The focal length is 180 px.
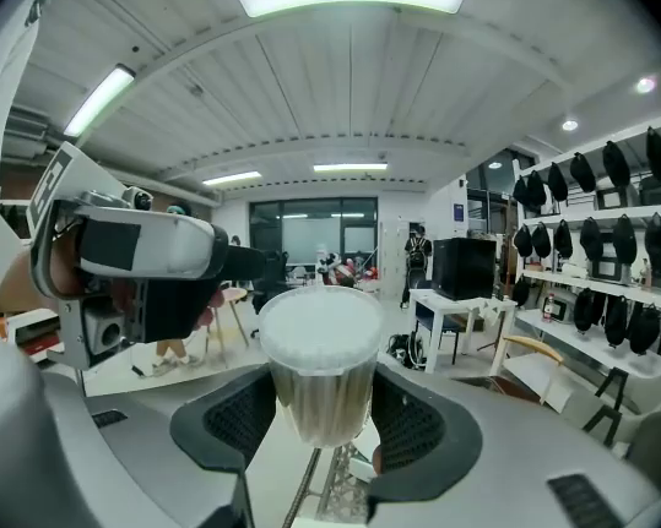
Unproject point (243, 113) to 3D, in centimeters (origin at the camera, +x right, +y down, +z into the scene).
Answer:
(-105.3, -190.3, 183.2)

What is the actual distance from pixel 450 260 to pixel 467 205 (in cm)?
438.3

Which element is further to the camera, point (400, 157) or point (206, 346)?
point (400, 157)

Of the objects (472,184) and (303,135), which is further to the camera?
(472,184)

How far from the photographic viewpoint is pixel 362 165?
2.787 meters

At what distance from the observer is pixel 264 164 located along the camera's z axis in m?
3.334

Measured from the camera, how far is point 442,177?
341.6 centimetres

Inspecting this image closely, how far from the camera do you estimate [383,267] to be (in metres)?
4.076

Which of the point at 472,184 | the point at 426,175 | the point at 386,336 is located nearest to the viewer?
the point at 386,336

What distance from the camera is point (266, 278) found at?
2359 mm

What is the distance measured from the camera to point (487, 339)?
190.2 centimetres

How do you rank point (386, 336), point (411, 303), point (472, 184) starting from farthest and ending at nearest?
point (472, 184) → point (386, 336) → point (411, 303)

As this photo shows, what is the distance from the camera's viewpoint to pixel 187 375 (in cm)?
129.8

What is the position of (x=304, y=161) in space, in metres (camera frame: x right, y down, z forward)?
(-0.477, -1.984, 3.311)

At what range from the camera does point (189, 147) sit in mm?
2294

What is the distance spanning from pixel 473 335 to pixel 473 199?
4031mm

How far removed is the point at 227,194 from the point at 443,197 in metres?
5.699

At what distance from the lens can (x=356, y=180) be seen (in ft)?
14.230

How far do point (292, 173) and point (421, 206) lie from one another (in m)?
3.124

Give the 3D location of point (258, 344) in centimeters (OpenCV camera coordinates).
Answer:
(-87.8, 98.3, 203.4)

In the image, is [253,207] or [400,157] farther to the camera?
[253,207]

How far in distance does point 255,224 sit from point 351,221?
2.568 m

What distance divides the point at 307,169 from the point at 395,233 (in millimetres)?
2338
